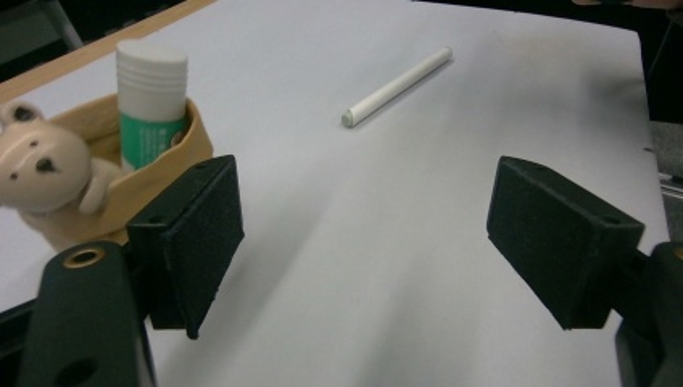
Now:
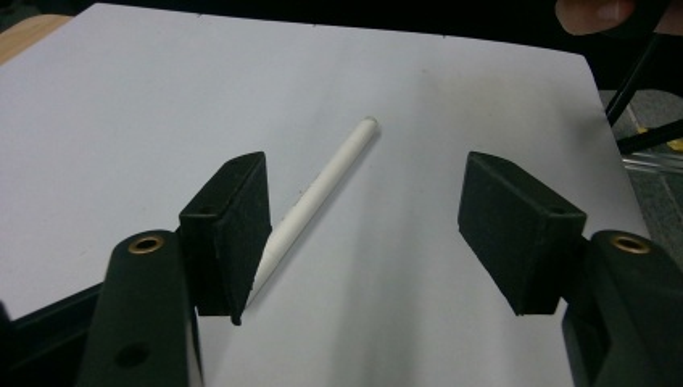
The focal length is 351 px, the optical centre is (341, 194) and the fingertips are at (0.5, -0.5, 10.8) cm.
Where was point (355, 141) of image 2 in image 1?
[433, 59]
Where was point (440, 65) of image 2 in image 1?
[508, 29]
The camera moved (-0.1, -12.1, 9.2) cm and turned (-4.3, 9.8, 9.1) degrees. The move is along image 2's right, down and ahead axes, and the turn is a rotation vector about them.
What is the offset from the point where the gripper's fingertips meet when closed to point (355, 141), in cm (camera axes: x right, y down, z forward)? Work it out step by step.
In image 1: (433, 59)
Lens distortion: small
Without the rotation = (433, 59) rotated by (4.3, -9.8, -9.1) degrees = (349, 23)
Shift in y = 23 - 141 = -118 px
Pixels from centre = 23 - 194 = -171 px
Depth = (focal length × move down - pixels from centre × move ahead) / shift = (351 × (-12.1) - (-171) × 9.2) / (-118) = (-4247.1 - (-1573.2)) / (-118) = -2673.9 / (-118) = 22.7 cm
Right of the camera = (x - centre x) × depth / focal length = (355 - 341) × 22.7 / 351 = 0.9 cm
Down from the camera = (y - centre y) × depth / focal length = (141 - 194) × 22.7 / 351 = -3.4 cm
Offset = (right, down, depth) - fingertips = (0.9, -3.4, 22.7) - (0.5, -0.5, 10.8) = (0.4, -2.9, 11.9) cm
Between the fingers? no
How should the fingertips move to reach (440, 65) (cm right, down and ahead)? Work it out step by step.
In image 1: (508, 29)
Lens distortion: small
Without the rotation = (508, 29) rotated by (4.3, -9.8, -9.1) degrees = (416, -13)
Shift in y = -13 - 65 = -78 px
Pixels from centre = -13 - 194 = -207 px
Depth = (focal length × move down - pixels from centre × move ahead) / shift = (351 × (-12.1) - (-207) × 9.2) / (-78) = (-4247.1 - (-1904.4)) / (-78) = -2342.7 / (-78) = 30.0 cm
Right of the camera = (x - centre x) × depth / focal length = (440 - 341) × 30.0 / 351 = 8.5 cm
Down from the camera = (y - centre y) × depth / focal length = (65 - 194) × 30.0 / 351 = -11.0 cm
Offset = (right, down, depth) - fingertips = (8.5, -11.0, 30.0) - (0.5, -0.5, 10.8) = (8.0, -10.5, 19.2) cm
Between the fingers? no
